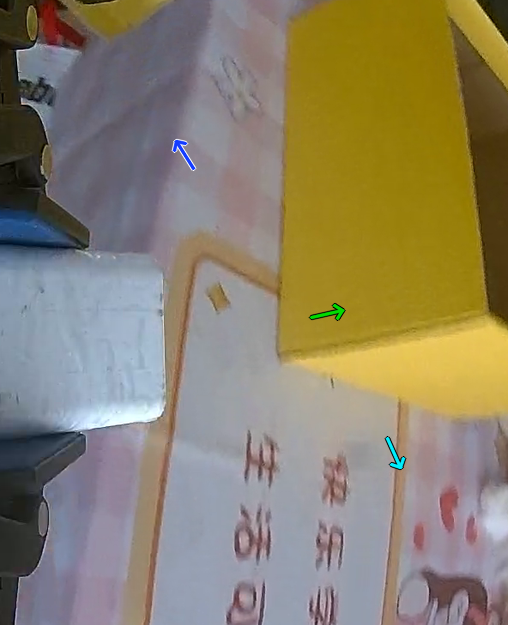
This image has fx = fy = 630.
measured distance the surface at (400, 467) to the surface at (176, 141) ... 25.2 cm
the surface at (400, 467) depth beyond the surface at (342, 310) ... 9.9 cm
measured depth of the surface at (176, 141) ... 31.4 cm
